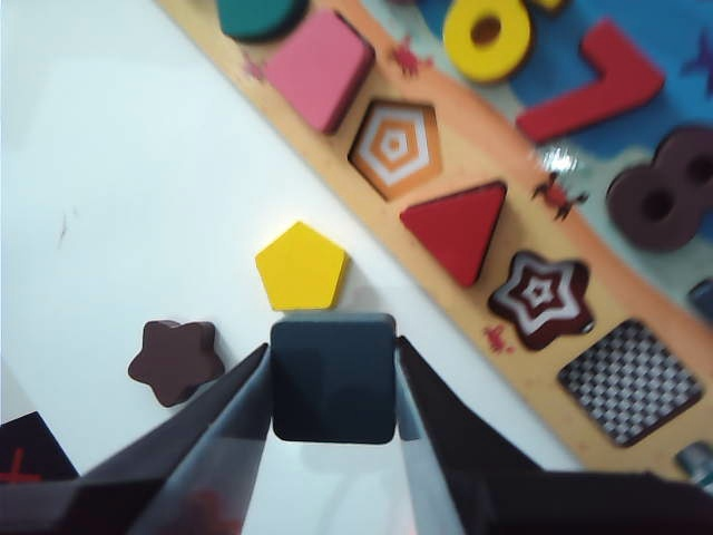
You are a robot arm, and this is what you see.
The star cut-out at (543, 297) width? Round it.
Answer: Just about 3 centimeters.
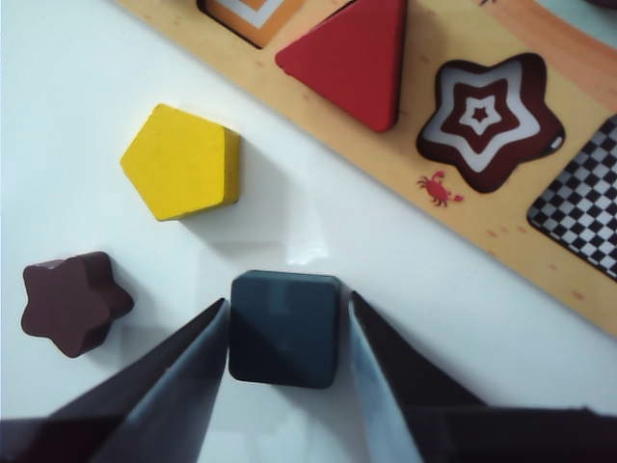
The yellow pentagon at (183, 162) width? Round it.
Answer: Just about 4 centimeters.
